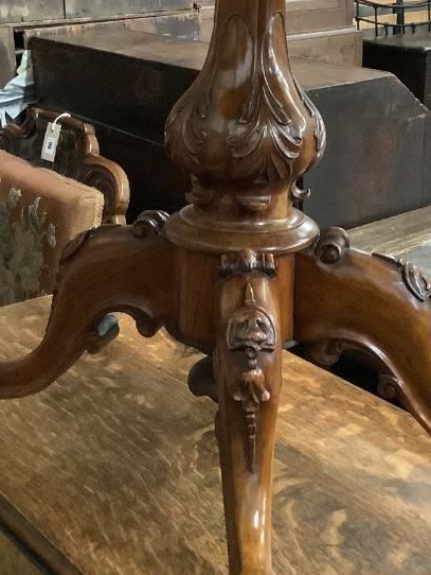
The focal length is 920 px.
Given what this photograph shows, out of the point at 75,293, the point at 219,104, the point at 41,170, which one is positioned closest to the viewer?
the point at 219,104

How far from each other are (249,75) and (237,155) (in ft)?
0.22

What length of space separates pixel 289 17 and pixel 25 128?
211 centimetres

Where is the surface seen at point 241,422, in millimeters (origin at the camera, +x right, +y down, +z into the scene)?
(21, 105, 730)

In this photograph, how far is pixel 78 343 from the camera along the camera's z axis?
3.07 ft

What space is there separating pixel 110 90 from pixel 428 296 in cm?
106

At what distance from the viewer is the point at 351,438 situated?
1011 millimetres

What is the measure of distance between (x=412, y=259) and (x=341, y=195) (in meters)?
0.18

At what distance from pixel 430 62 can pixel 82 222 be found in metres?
2.70

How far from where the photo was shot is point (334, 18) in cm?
385

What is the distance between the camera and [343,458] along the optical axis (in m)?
0.97

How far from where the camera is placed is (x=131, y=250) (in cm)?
87

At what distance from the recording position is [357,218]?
166cm

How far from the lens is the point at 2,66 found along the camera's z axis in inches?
75.8

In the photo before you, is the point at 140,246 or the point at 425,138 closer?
the point at 140,246

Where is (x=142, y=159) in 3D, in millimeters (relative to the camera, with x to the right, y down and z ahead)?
(-135, -237, 1707)

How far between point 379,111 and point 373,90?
5 centimetres

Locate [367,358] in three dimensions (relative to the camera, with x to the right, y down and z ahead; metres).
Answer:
(0.14, 0.06, 0.84)

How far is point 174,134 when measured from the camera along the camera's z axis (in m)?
0.78

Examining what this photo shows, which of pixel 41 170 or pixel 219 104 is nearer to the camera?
pixel 219 104

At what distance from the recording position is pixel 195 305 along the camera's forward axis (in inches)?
32.5

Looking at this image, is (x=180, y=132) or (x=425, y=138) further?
(x=425, y=138)

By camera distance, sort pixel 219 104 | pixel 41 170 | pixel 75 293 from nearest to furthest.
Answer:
pixel 219 104 < pixel 75 293 < pixel 41 170
